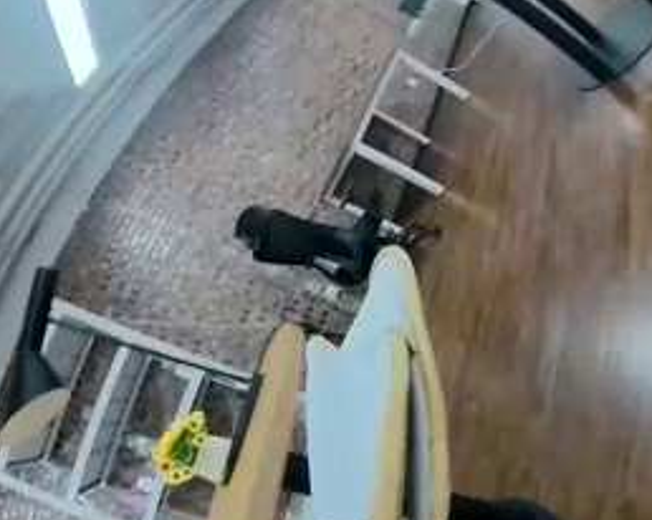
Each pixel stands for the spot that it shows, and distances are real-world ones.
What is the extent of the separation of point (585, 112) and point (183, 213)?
283.0 cm

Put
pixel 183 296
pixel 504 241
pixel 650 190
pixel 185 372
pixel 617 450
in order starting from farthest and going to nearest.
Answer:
pixel 183 296 > pixel 185 372 > pixel 504 241 > pixel 650 190 > pixel 617 450

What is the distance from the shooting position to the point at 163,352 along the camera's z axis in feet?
6.802

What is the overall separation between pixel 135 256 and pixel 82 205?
61.4 centimetres

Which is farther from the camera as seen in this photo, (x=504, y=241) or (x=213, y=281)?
(x=213, y=281)

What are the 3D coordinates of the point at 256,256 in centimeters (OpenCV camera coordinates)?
(-45.3, -3.0, 253.5)

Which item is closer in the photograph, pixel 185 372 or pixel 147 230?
pixel 185 372

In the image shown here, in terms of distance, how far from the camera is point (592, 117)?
1304 mm

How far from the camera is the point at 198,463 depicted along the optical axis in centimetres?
81.3

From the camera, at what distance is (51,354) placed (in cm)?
202.8

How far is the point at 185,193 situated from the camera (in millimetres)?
3201

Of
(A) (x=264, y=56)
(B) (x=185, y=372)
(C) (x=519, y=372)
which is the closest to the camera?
(C) (x=519, y=372)

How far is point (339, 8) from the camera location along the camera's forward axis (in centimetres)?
453.7

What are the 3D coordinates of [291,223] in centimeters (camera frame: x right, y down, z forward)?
(-20.2, -21.7, 230.6)

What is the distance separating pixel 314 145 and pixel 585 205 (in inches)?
112.06

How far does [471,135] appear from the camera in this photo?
2.691 meters

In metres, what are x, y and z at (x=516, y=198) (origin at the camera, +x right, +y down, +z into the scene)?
(0.858, -0.312, 1.631)

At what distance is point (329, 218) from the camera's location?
11.232 ft

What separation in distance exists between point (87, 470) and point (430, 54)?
5.402 metres

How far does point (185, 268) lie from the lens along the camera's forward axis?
2.973 meters

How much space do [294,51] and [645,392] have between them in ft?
14.433

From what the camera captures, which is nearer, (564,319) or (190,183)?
(564,319)

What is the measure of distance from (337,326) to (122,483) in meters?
1.990
